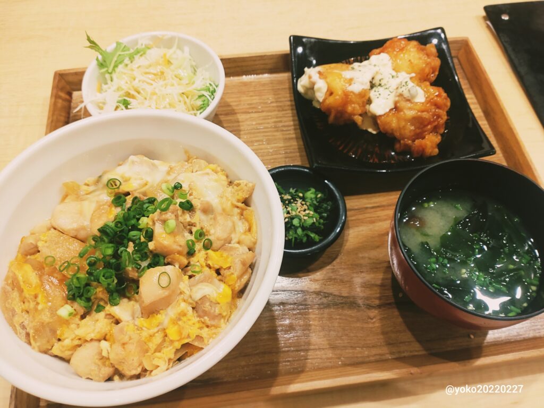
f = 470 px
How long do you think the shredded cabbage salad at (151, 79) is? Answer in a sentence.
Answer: It measures roughly 96 millimeters.
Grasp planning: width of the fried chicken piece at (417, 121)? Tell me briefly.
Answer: 61 millimeters wide.
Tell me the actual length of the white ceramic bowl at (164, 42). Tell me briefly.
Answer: Maybe 115 millimeters.
